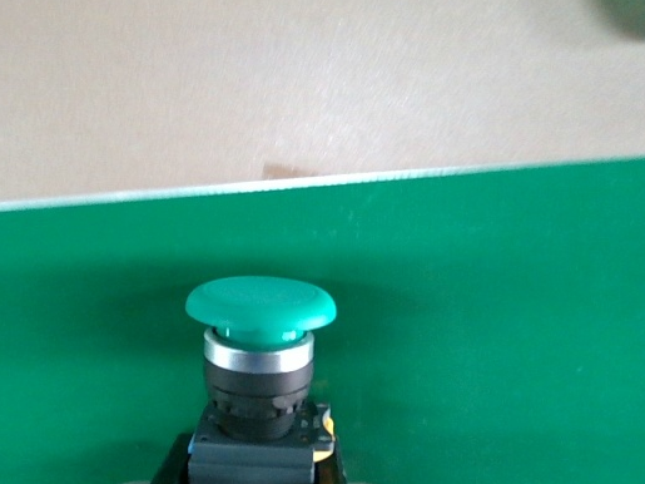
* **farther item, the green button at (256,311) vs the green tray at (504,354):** The green tray
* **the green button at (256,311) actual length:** 39 millimeters
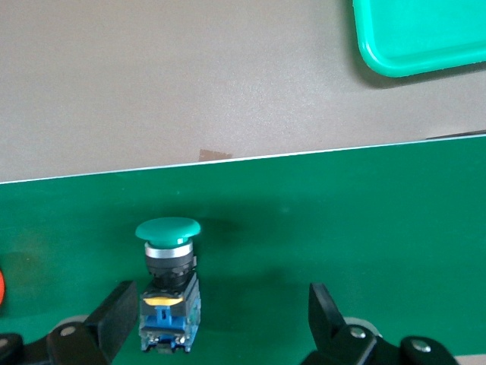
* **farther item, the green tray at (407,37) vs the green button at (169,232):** The green tray
